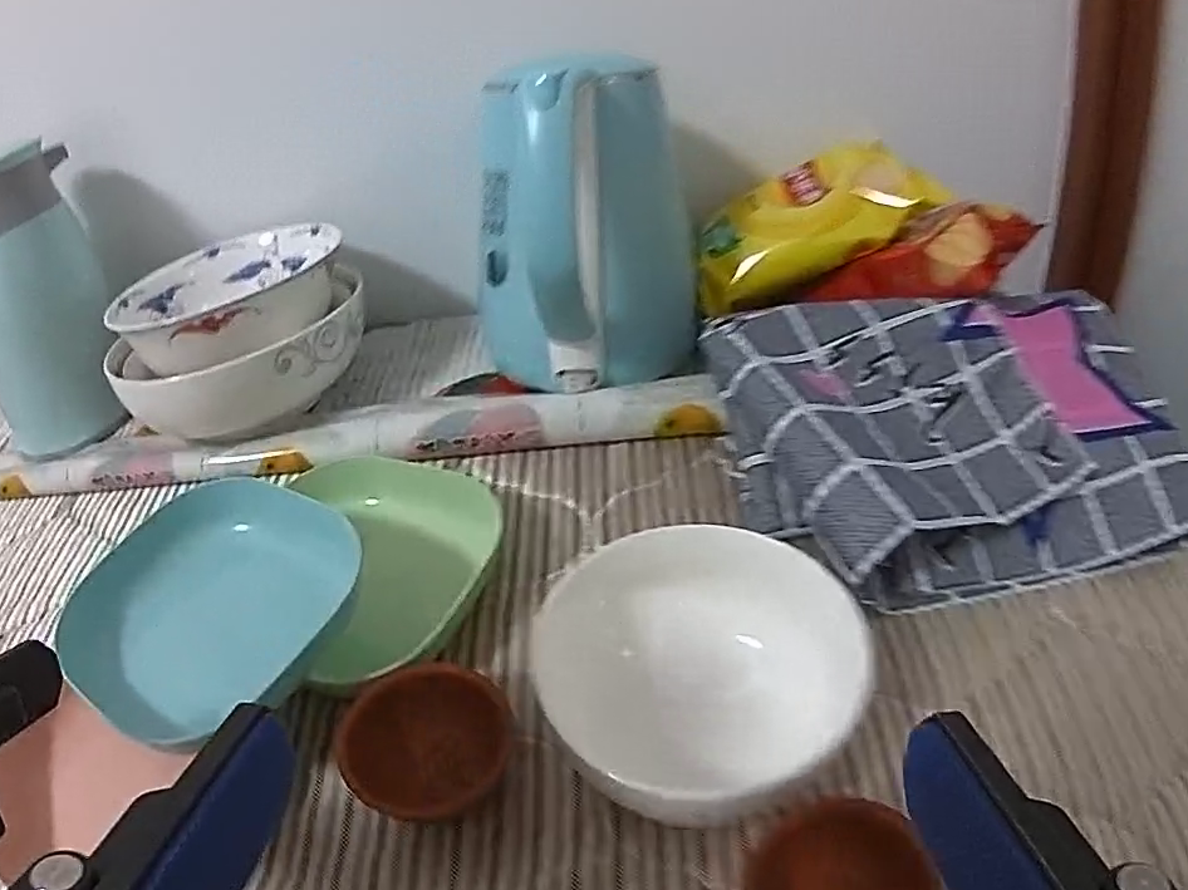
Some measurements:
<question>Would the blue kettle at (584, 247) make it through a 18 cm-wide passage?</question>
<answer>Yes.</answer>
<question>Depth of the blue kettle at (584, 247) from the viewer in cm?</question>
<answer>Roughly 37.8 cm.</answer>
<question>The white bowl at (703, 667) and the checked grey cloth: which of them is farther from the lens?</question>
<answer>The checked grey cloth.</answer>
